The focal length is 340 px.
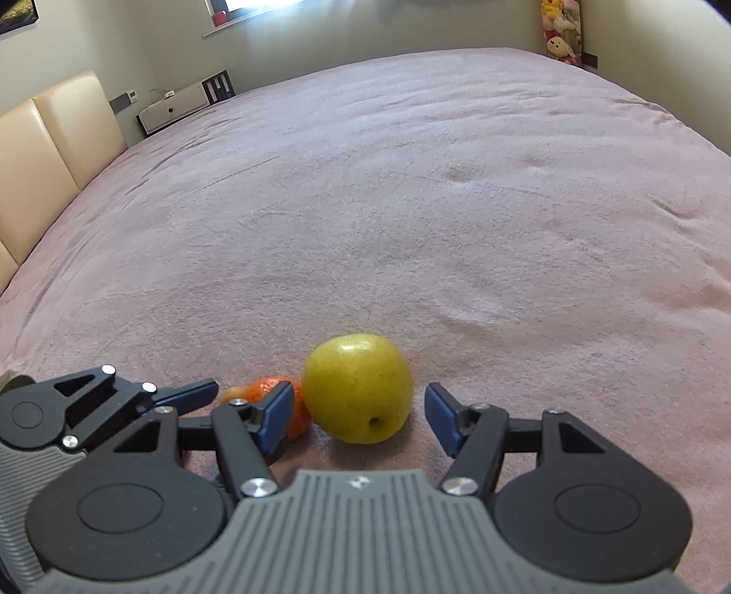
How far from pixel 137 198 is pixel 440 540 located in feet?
2.78

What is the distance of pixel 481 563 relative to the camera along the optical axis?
0.04 metres

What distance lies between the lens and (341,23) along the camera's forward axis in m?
1.52

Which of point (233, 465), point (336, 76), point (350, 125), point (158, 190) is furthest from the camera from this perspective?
point (336, 76)

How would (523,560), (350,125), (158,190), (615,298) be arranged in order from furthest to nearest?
(158,190) → (350,125) → (615,298) → (523,560)

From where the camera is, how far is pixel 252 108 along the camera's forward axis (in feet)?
3.02

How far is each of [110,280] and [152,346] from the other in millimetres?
224

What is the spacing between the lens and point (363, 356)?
180 mm

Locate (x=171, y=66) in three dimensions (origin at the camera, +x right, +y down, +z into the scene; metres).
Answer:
(-1.233, -1.577, 1.567)

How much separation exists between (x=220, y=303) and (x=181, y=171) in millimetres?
534

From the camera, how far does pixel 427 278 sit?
270mm

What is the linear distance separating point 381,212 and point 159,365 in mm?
269

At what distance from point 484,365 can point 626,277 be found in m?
0.15

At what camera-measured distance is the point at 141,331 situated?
1.046 ft

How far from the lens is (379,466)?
18.5 cm

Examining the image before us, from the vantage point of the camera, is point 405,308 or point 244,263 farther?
point 244,263

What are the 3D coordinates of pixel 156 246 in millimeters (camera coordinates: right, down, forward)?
(-305, -91, 444)

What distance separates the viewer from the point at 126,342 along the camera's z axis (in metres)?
0.32

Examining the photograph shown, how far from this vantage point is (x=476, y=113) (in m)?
0.51

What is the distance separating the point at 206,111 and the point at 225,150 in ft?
2.63

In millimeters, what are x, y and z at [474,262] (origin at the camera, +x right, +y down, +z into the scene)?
(94, -37, 272)

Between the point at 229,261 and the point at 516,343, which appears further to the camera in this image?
the point at 229,261

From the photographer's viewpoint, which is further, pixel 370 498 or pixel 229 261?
pixel 229 261
